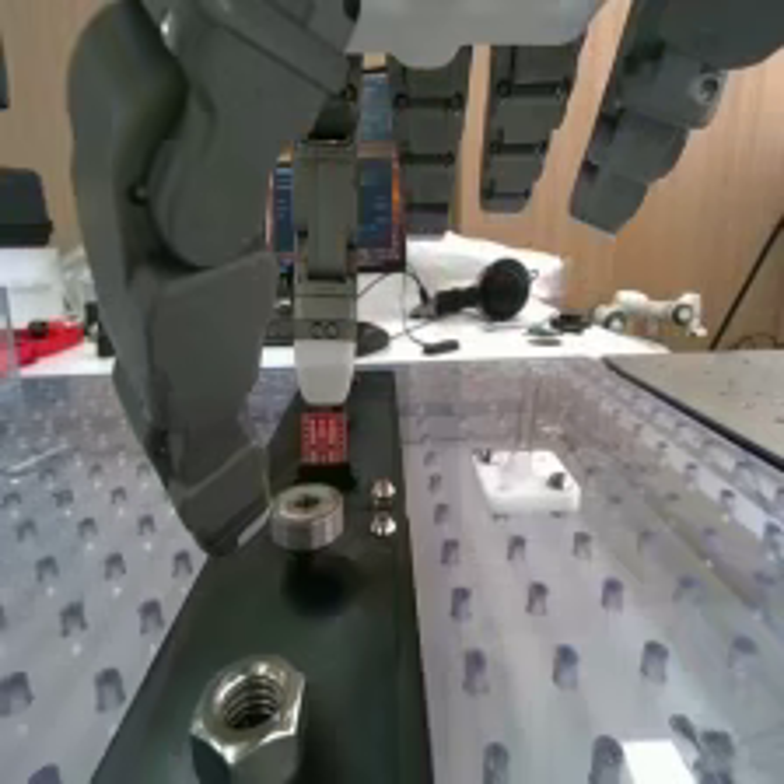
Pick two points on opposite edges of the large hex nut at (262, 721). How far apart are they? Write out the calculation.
Physical size ~ 1.9 cm
Edge pixels: (194, 721), (302, 721)
Size in pixels = 302 - 194 = 108 px
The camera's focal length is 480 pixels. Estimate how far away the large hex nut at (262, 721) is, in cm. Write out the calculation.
Depth = focal length * physical size / size in pixels = 480 * 1.9 / 108 = 8.4 cm
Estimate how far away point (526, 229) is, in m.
2.419
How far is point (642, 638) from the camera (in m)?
0.133
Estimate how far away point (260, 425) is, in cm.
29.1
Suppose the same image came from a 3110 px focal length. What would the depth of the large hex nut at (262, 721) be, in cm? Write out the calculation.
Depth = focal length * physical size / size in pixels = 3110 * 1.9 / 108 = 54.7 cm
